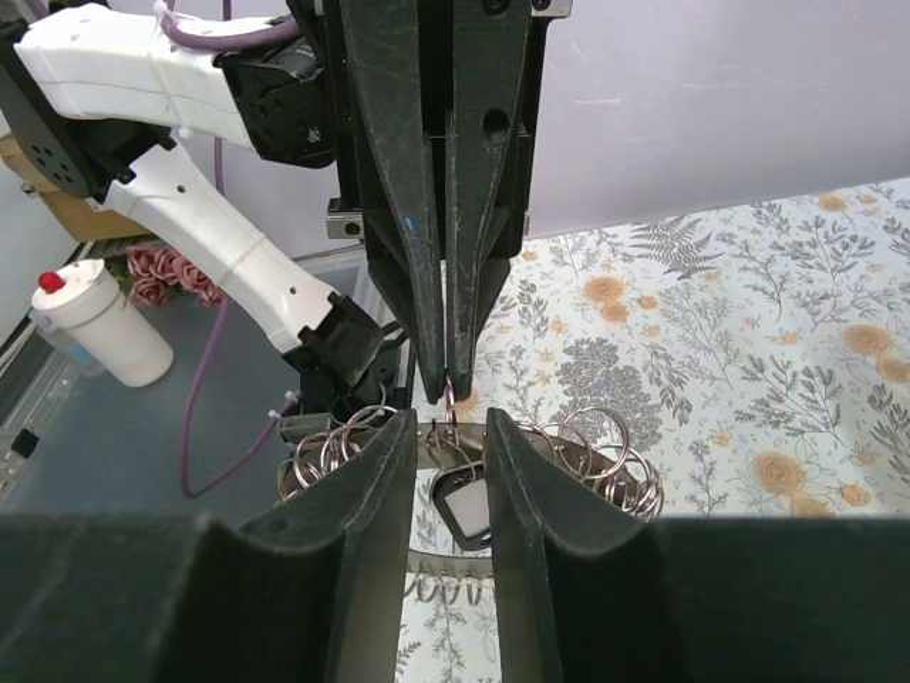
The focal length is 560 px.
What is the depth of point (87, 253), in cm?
101.6
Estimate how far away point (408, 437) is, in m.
0.123
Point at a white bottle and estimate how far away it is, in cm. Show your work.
Location: (80, 298)
Edge pixels: (84, 347), (125, 298)
Apparent size = sqrt((125 - 84)^2 + (347 - 298)^2) = 64 px
True size ≈ 7.6 cm
Depth = focal length * true size / apparent size = 560 * 7.6 / 64 = 66.5 cm
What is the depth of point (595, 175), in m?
0.756
